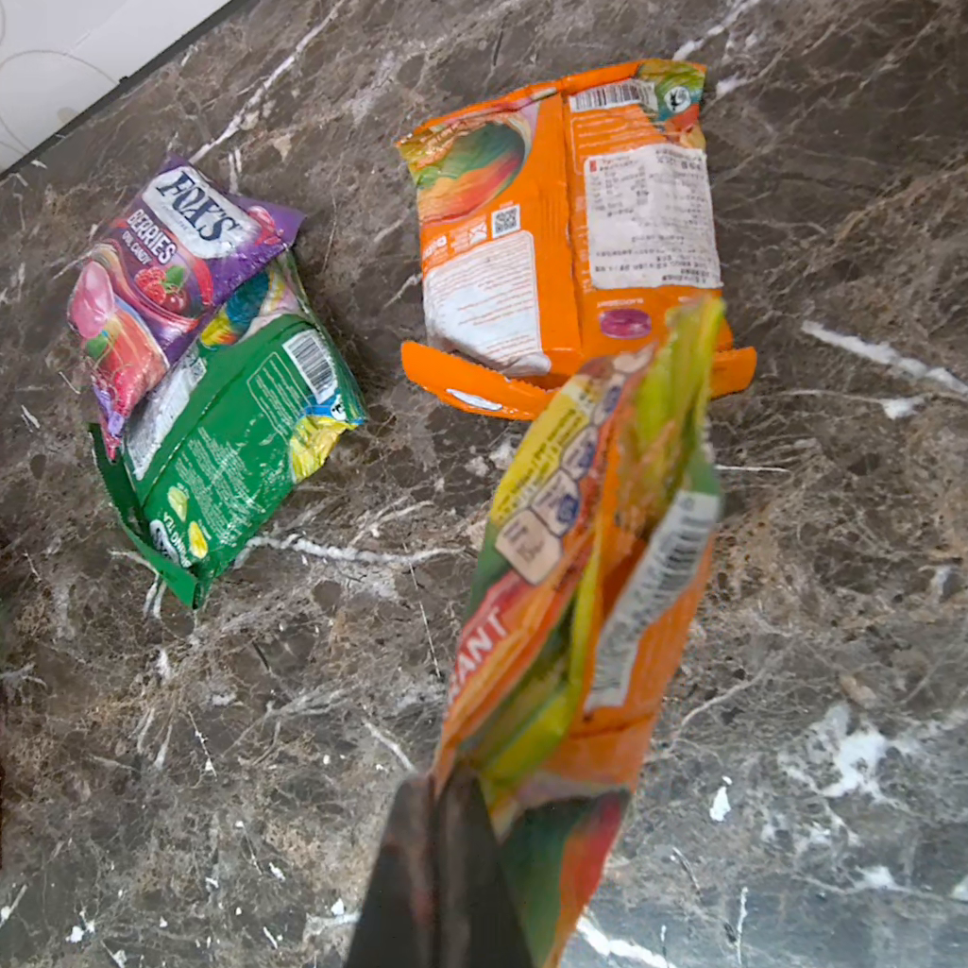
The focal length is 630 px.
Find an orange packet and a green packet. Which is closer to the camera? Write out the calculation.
Orange packet: at (563, 185), depth ≈ 24.8 cm
Green packet: at (254, 405), depth ≈ 30.2 cm
Comparison: 24.8 < 30.2
Closer: orange packet
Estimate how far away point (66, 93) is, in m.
0.48
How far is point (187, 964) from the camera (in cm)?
31.5
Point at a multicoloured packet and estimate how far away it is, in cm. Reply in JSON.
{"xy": [191, 240], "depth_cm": 33.1}
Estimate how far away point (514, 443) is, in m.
0.28
